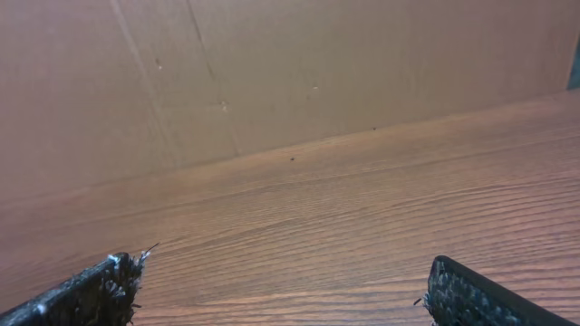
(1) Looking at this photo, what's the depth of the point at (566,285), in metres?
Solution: 0.242 m.
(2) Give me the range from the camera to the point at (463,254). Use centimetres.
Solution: 29.2 cm.
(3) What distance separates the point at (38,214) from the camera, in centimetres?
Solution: 63.9 cm.
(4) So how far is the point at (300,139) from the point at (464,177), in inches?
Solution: 12.7 in.
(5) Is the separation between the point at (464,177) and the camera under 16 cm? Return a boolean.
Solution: False
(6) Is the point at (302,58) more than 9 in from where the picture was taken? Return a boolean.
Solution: True
